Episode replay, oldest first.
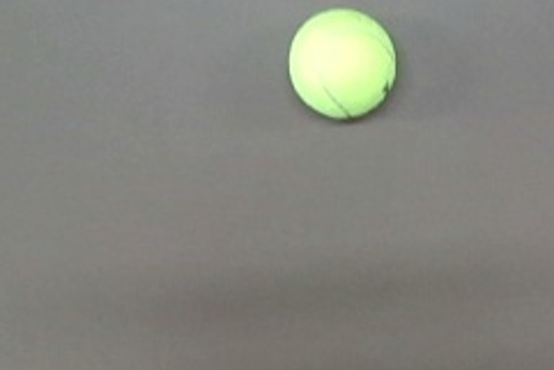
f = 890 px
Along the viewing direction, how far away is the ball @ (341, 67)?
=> 531 mm
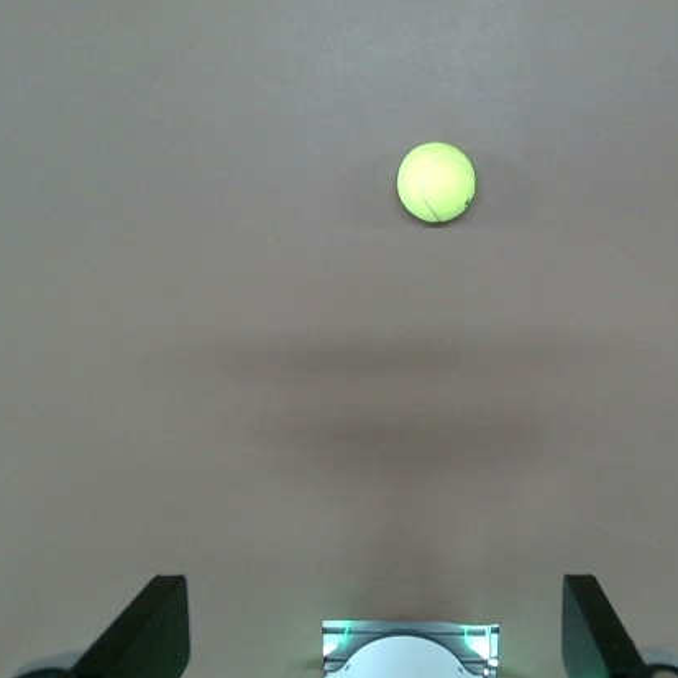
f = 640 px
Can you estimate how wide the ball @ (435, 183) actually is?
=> 65 mm
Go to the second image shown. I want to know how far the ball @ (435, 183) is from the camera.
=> 517 mm
